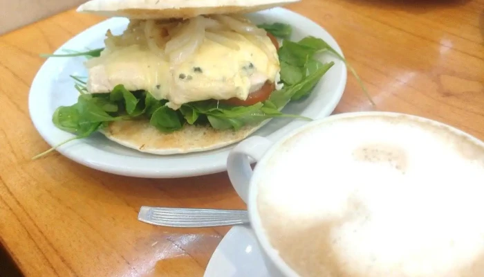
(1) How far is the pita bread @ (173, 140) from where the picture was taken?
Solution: 508 millimetres.
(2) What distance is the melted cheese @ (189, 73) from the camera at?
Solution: 504 millimetres.
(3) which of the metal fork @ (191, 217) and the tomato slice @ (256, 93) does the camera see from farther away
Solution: The tomato slice.
